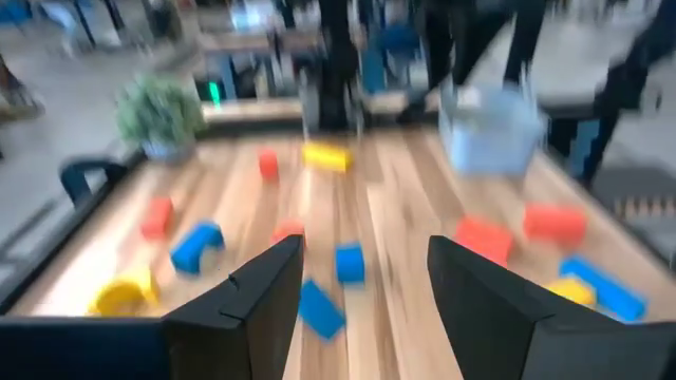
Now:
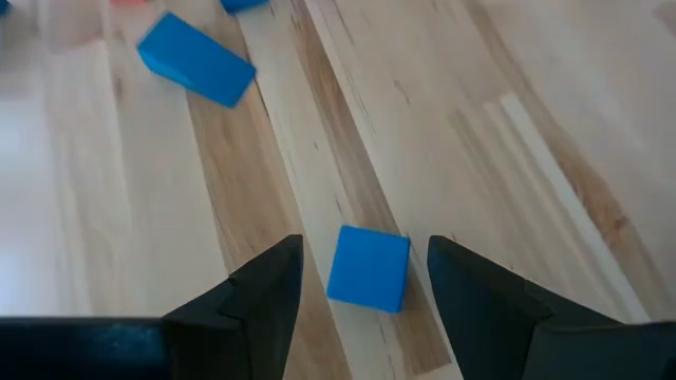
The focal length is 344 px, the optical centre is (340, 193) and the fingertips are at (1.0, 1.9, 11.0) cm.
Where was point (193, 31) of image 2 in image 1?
[318, 291]
